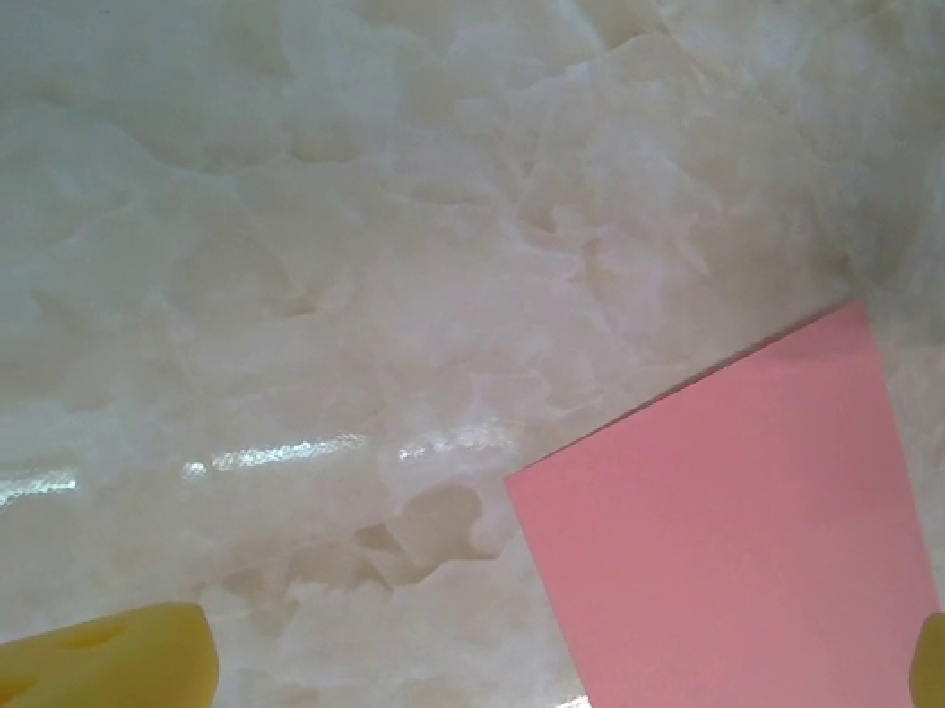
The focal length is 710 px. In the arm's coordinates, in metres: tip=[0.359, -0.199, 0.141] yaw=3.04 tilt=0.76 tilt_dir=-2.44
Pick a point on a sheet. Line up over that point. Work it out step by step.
Sheet: at (732, 569)
Spot straight below the gripper: (316, 530)
Gap right in the image ≈ 0.160 m
Gap up in the image ≈ -0.025 m
Image right, in the arm's axes = (cos(yaw), sin(yaw)) = (cos(3.04), sin(3.04)) = (-0.995, 0.101)
Image up, in the arm's axes = (-sin(yaw), cos(yaw)) = (-0.101, -0.995)
Move = gap right × image right + gap up × image up = 0.160 × (-0.995, 0.101) + (-0.025) × (-0.101, -0.995) = (-0.157, 0.041) m
Goal = tip + move = (0.359, -0.199) + (-0.157, 0.041) = (0.202, -0.158) m
Distance to move = √((-0.157)² + 0.041²) = 0.162 m
Lined up before the move (within 0.02 m)? 0.162 ≥ 0.02, so no
